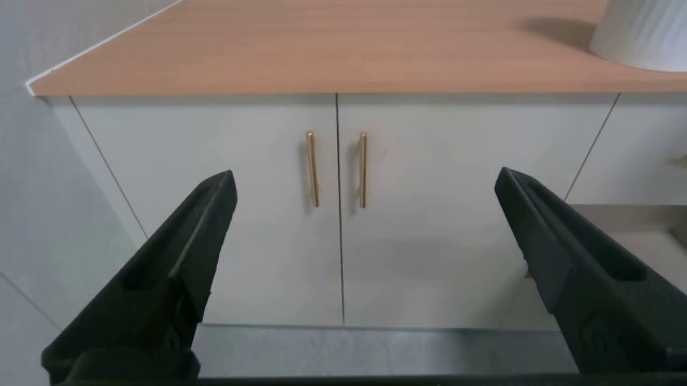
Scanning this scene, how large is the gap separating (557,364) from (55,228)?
1215 millimetres

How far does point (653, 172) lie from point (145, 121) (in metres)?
0.84

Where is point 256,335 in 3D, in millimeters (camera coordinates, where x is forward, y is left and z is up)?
(1057, 259, -413)

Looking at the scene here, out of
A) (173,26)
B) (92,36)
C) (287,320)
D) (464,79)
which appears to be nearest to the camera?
(464,79)

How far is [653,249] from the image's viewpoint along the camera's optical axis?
2.599ft

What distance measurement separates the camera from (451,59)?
1.820ft

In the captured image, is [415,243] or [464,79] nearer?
[464,79]

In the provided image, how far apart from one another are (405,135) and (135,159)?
45.0 centimetres

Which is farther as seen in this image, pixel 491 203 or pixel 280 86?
pixel 491 203

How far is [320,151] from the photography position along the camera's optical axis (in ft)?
1.90

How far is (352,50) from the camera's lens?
0.59 m

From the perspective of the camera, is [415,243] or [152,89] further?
[415,243]

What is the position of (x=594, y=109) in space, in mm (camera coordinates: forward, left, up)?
(518, -373, 130)

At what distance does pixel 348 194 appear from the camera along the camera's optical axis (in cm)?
64.1

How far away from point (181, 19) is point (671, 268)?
120.3 cm

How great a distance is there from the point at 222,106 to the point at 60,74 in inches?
10.14

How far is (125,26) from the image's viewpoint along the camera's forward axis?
70.6 centimetres

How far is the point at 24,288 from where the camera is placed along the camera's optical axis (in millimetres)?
507

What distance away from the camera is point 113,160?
59.7cm

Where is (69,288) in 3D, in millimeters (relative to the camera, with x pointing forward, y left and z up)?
(583, 455, -153)

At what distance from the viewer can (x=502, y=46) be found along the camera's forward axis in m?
0.61

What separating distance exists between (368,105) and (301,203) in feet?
0.75

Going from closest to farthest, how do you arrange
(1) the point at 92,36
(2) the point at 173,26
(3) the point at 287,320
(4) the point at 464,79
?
(4) the point at 464,79, (1) the point at 92,36, (2) the point at 173,26, (3) the point at 287,320
